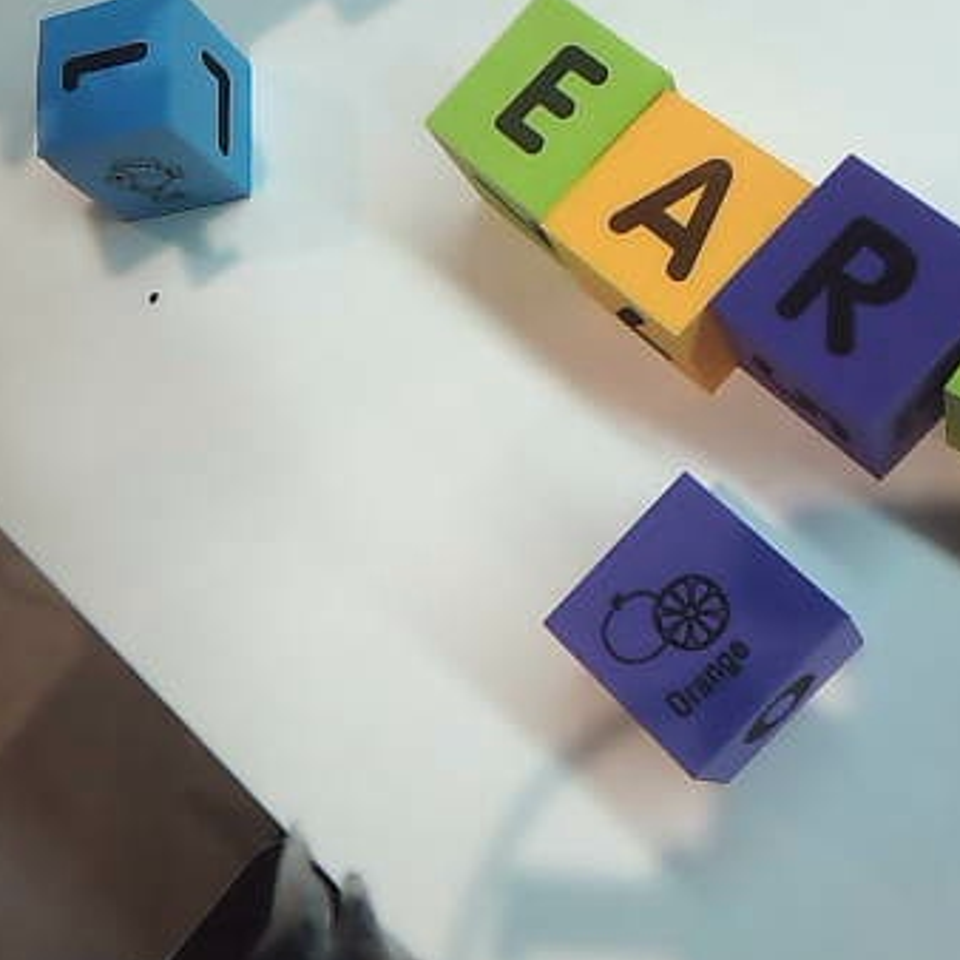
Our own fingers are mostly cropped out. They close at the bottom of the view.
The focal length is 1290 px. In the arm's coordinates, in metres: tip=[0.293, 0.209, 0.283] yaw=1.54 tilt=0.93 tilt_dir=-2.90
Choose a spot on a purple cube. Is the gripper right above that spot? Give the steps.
Purple cube: pixel (853, 313)
Going straight down, the gripper lands at: (776, 894)
Offset right in the image ≈ 0.035 m
Offset up in the image ≈ 0.133 m
Image right, in the arm's axes = (cos(yaw), sin(yaw)) = (cos(1.54), sin(1.54)) = (0.031, 1.000)
Image up, in the arm's axes = (-sin(yaw), cos(yaw)) = (-1.000, 0.031)
Move = offset right × image right + offset up × image up = 0.035 × (0.031, 1.000) + 0.133 × (-1.000, 0.031) = (-0.132, 0.039) m
Goal = tip + move = (0.293, 0.209) + (-0.132, 0.039) = (0.161, 0.248) m
Distance to move = √((-0.132)² + 0.039²) = 0.138 m
Lined up (within 0.02 m)? 0.138 ≥ 0.02, so no
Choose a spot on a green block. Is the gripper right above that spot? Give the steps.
Green block: pixel (558, 86)
Going straight down, the gripper lands at: (776, 894)
Offset right in the image ≈ -0.037 m
Offset up in the image ≈ 0.210 m
Image right, in the arm's axes = (cos(yaw), sin(yaw)) = (cos(1.54), sin(1.54)) = (0.031, 1.000)
Image up, in the arm's axes = (-sin(yaw), cos(yaw)) = (-1.000, 0.031)
Move = offset right × image right + offset up × image up = -0.037 × (0.031, 1.000) + 0.210 × (-1.000, 0.031) = (-0.211, -0.030) m
Goal = tip + move = (0.293, 0.209) + (-0.211, -0.030) = (0.082, 0.179) m
Distance to move = √((-0.211)² + (-0.030)²) = 0.213 m
Lined up (within 0.02 m)? 0.213 ≥ 0.02, so no
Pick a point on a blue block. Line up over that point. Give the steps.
Blue block: pixel (140, 80)
Going straight down, the gripper lands at: (776, 894)
Offset right in the image ≈ -0.177 m
Offset up in the image ≈ 0.242 m
Image right, in the arm's axes = (cos(yaw), sin(yaw)) = (cos(1.54), sin(1.54)) = (0.031, 1.000)
Image up, in the arm's axes = (-sin(yaw), cos(yaw)) = (-1.000, 0.031)
Move = offset right × image right + offset up × image up = -0.177 × (0.031, 1.000) + 0.242 × (-1.000, 0.031) = (-0.247, -0.169) m
Goal = tip + move = (0.293, 0.209) + (-0.247, -0.169) = (0.046, 0.040) m
Distance to move = √((-0.247)² + (-0.169)²) = 0.299 m
Lined up to begin with (within 0.02 m)? 0.299 ≥ 0.02, so no
